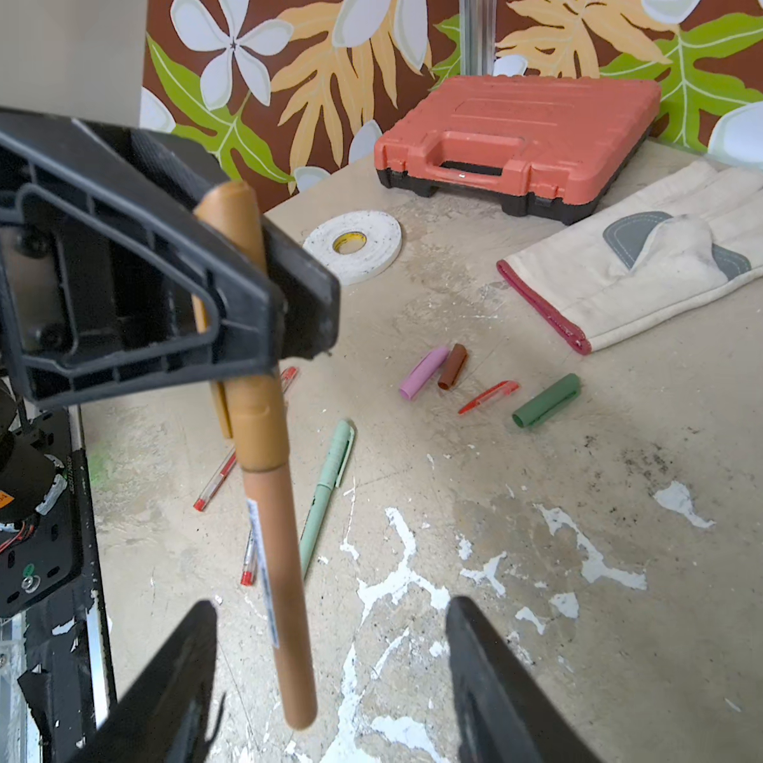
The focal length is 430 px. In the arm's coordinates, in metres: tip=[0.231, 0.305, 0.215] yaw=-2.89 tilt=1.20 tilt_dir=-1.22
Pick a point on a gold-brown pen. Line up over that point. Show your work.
Gold-brown pen: at (274, 528)
Going straight down, the gripper lands at: (414, 726)
Offset right in the picture: about -0.012 m
Offset up in the picture: about 0.019 m
Picture right, in the arm's axes = (cos(yaw), sin(yaw)) = (cos(-2.89), sin(-2.89)) = (-0.969, -0.249)
Picture up, in the arm's axes = (-sin(yaw), cos(yaw)) = (0.249, -0.969)
Move = offset right * picture right + offset up * picture up = -0.012 * (-0.969, -0.249) + 0.019 * (0.249, -0.969) = (0.016, -0.015) m
Target = tip + move = (0.231, 0.305) + (0.016, -0.015) = (0.247, 0.290) m
Length of the move = sqrt(0.016^2 + (-0.015)^2) = 0.022 m
Lined up before moving (within 0.02 m)? 0.022 >= 0.02, so no
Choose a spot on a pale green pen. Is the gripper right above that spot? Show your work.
Pale green pen: at (325, 491)
Going straight down, the gripper lands at: (414, 726)
Offset right in the picture: about -0.051 m
Offset up in the picture: about 0.135 m
Picture right, in the arm's axes = (cos(yaw), sin(yaw)) = (cos(-2.89), sin(-2.89)) = (-0.969, -0.249)
Picture up, in the arm's axes = (-sin(yaw), cos(yaw)) = (0.249, -0.969)
Move = offset right * picture right + offset up * picture up = -0.051 * (-0.969, -0.249) + 0.135 * (0.249, -0.969) = (0.083, -0.118) m
Target = tip + move = (0.231, 0.305) + (0.083, -0.118) = (0.314, 0.187) m
Length of the move = sqrt(0.083^2 + (-0.118)^2) = 0.144 m
Lined up (within 0.02 m)? 0.144 >= 0.02, so no
